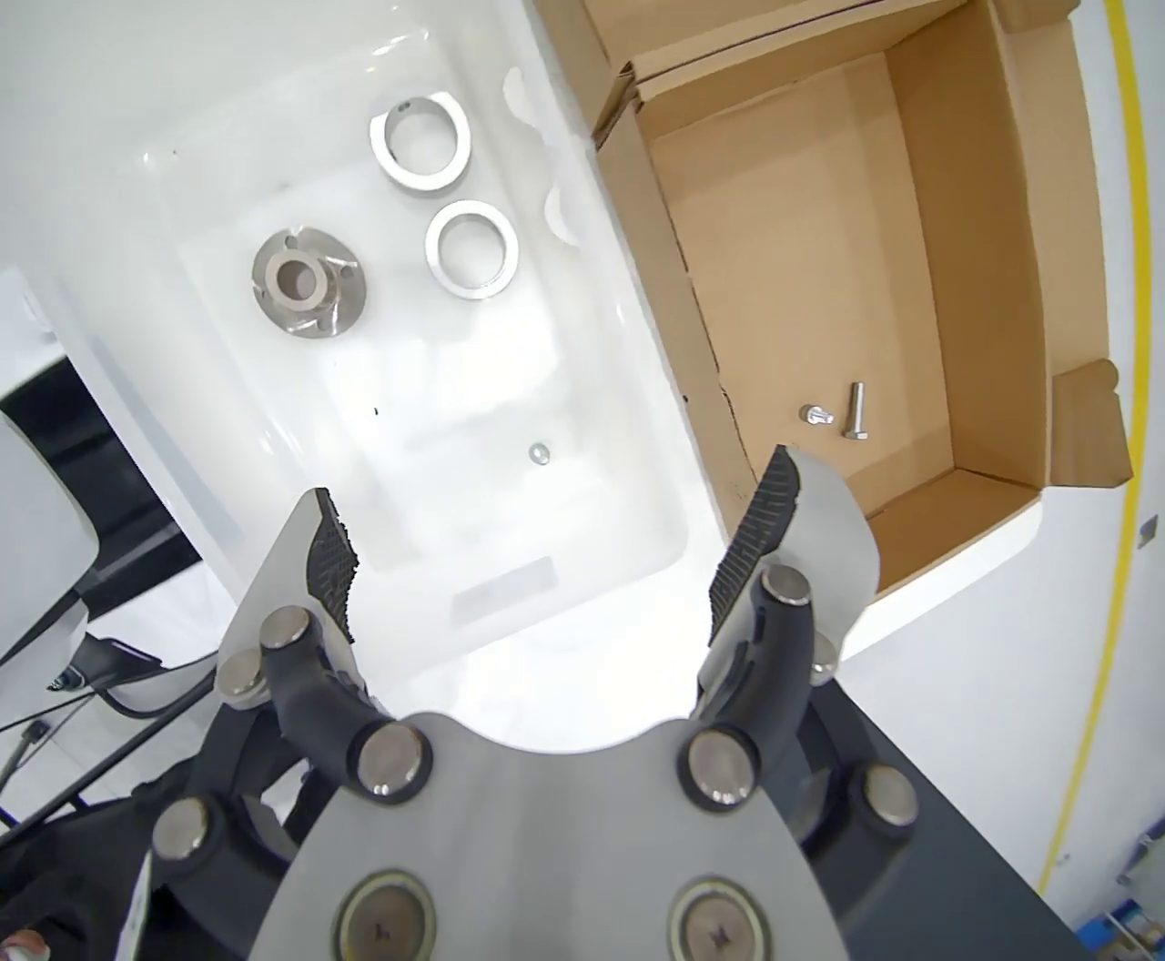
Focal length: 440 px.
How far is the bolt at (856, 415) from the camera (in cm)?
31.1
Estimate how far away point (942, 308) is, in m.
0.290
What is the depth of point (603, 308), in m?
0.264
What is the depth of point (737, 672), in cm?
7.1
